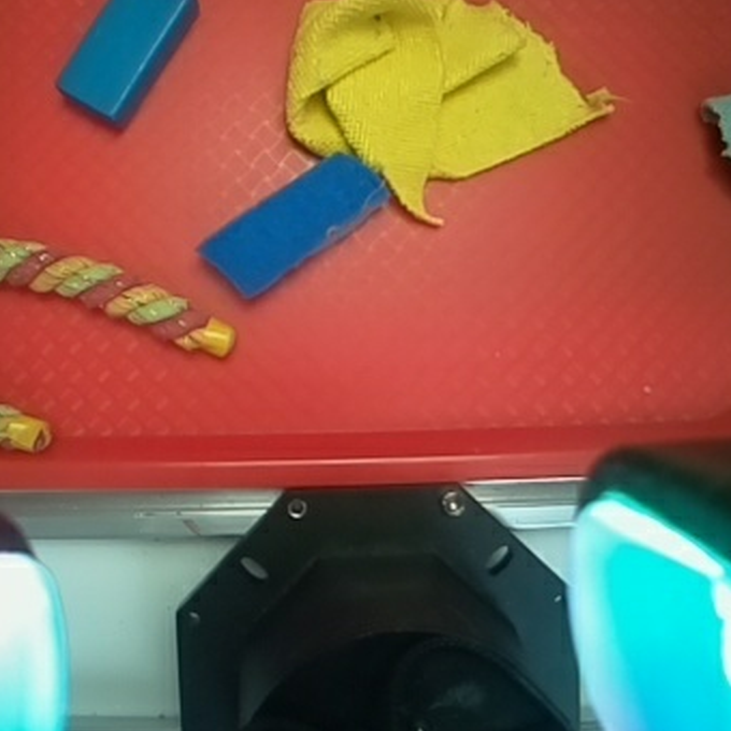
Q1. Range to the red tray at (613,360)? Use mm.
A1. 287 millimeters

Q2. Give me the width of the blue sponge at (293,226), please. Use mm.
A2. 29 millimeters

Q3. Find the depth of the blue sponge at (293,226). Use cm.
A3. 26.9 centimeters

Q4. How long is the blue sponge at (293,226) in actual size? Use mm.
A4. 68 millimeters

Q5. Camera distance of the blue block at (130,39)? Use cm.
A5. 27.7 centimeters

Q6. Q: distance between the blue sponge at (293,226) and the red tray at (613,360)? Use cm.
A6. 14.1 centimeters

